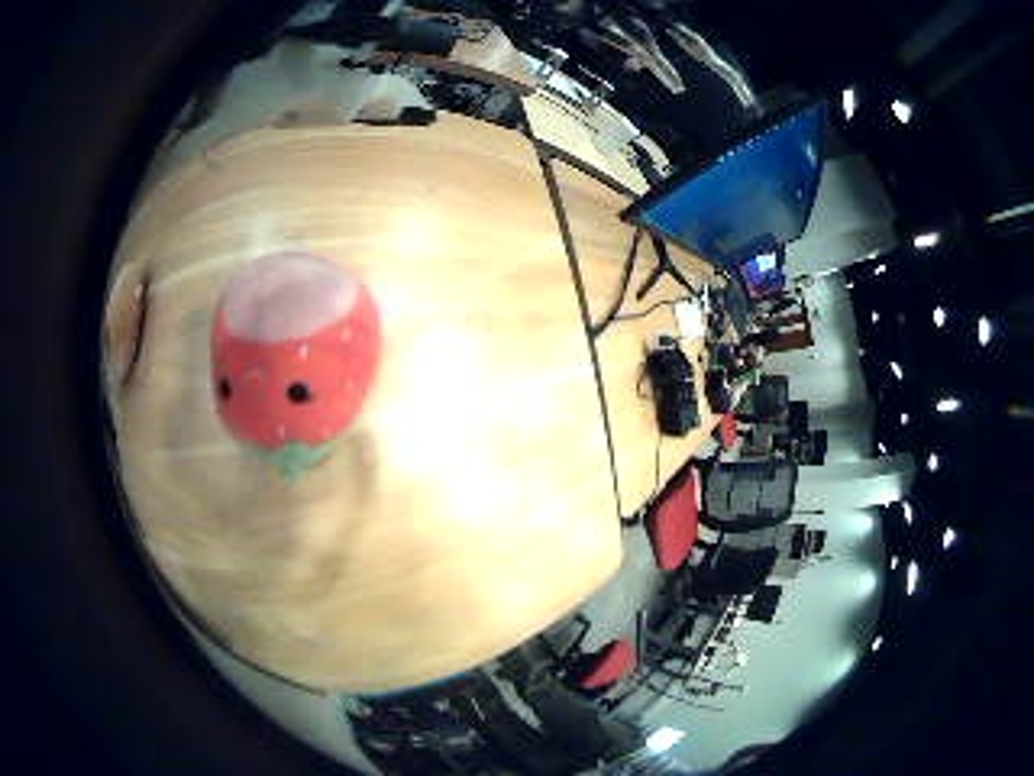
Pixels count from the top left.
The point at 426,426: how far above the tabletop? 0.0 cm
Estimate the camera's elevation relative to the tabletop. 22.5 cm
